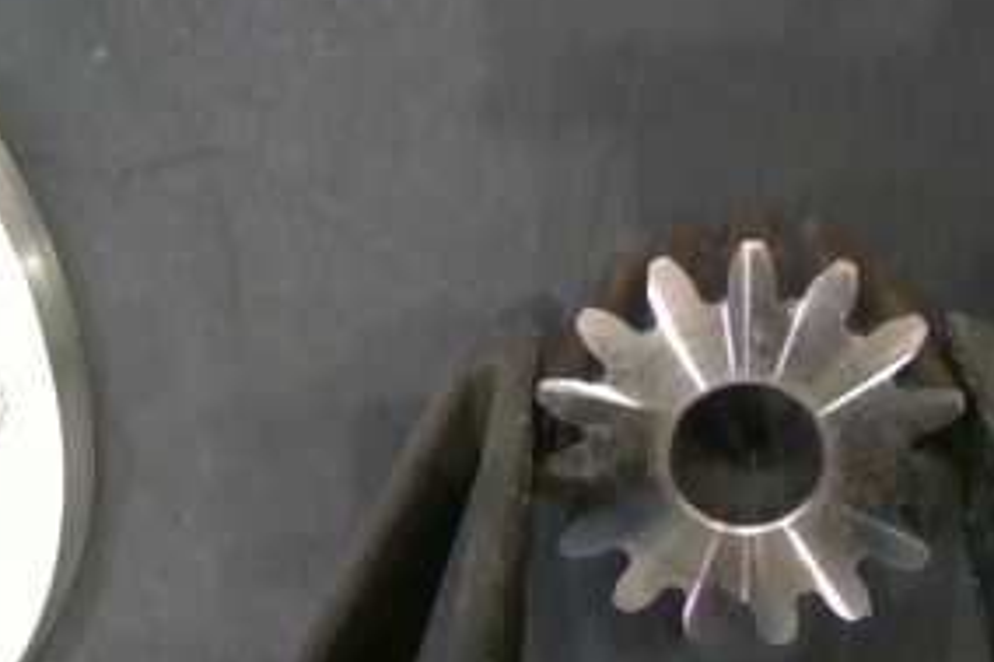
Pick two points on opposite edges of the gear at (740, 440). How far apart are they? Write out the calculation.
Real span ≈ 3.9 cm
Opposite edges: (698, 636), (776, 280)
Span in the image = √((776 − 698)² + (636 − 280)²) = 364 px
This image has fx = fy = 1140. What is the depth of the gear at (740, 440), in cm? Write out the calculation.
Distance from the camera = focal length × real span / span in the image = 1140 × 3.9 / 364 = 12.2 cm
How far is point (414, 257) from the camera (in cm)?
13.4
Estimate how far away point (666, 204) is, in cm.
12.8
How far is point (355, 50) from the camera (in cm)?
12.7
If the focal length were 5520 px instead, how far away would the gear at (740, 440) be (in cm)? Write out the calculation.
Distance from the camera = focal length × real span / span in the image = 5520 × 3.9 / 364 = 59.1 cm
